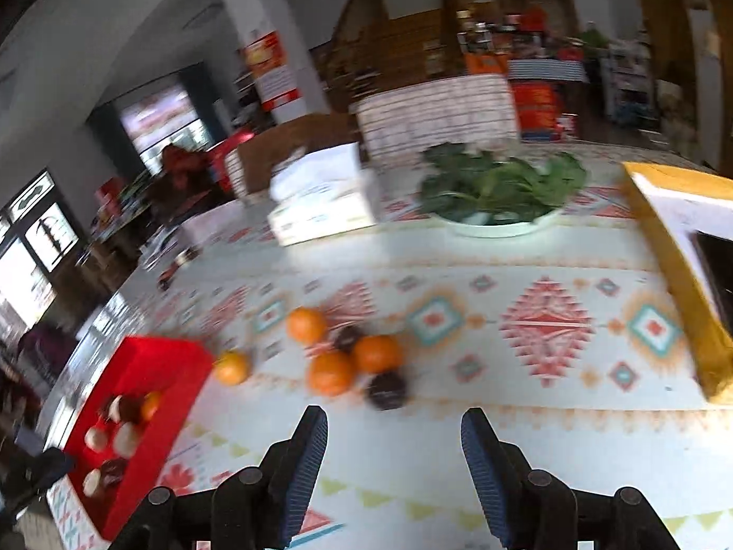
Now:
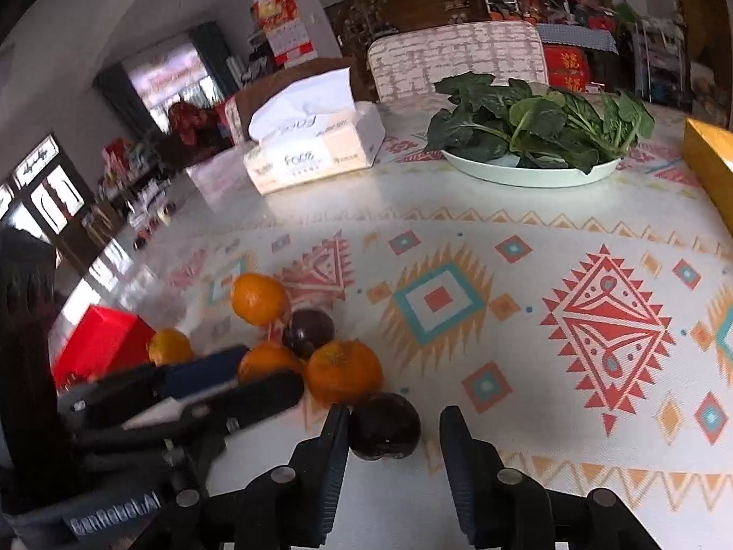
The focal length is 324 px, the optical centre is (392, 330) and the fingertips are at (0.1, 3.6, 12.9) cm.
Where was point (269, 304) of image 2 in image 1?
[318, 330]
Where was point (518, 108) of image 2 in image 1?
[483, 179]
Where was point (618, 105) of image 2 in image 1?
[561, 165]
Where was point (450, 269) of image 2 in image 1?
[440, 300]
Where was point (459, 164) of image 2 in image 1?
[442, 223]
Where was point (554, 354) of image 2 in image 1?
[508, 346]
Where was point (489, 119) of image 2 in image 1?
[463, 186]
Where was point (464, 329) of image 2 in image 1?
[451, 336]
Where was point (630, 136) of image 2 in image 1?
[569, 191]
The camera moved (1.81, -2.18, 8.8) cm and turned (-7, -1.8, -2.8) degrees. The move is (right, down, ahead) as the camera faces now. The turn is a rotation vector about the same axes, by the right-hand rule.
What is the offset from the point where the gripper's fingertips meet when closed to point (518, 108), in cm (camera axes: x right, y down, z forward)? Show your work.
Match in image 1: (483, 179)
Lens distortion: too large to triangulate
Depth ≈ 18.4 cm
Right of the camera ≈ 9.3 cm
Down from the camera ≈ -16.3 cm
From the fingertips = (right, down, depth) - fingertips = (9.3, -16.3, 18.4) - (0.1, 3.6, 12.9) = (9.2, -19.9, 5.5) cm
Between the fingers? no
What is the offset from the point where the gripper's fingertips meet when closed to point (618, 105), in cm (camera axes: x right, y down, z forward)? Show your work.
Match in image 1: (561, 165)
Lens distortion: too large to triangulate
Depth ≈ 15.0 cm
Right of the camera ≈ 16.7 cm
Down from the camera ≈ -16.6 cm
From the fingertips = (right, down, depth) - fingertips = (16.7, -16.6, 15.0) - (0.1, 3.6, 12.9) = (16.6, -20.2, 2.1) cm
Between the fingers? no
